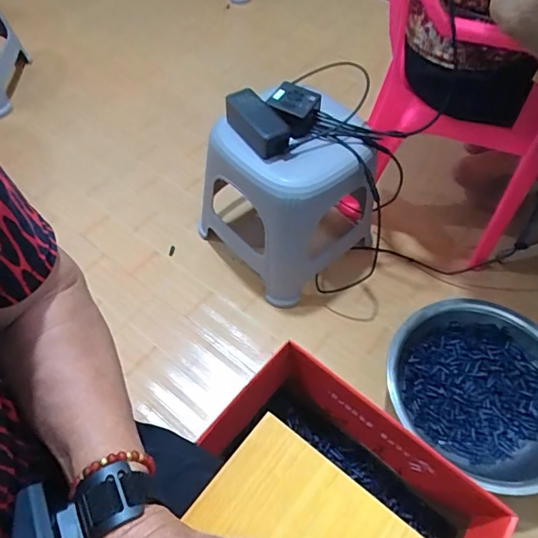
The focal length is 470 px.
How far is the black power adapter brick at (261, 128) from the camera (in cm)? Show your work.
Edge pixels: (228, 94), (284, 153)
Real span ≈ 13.8 cm
Span in the image = √((284 − 228)² + (153 − 94)²) = 81 px
Distance from the camera = focal length × real span / span in the image = 470 × 13.8 / 81 = 80.1 cm
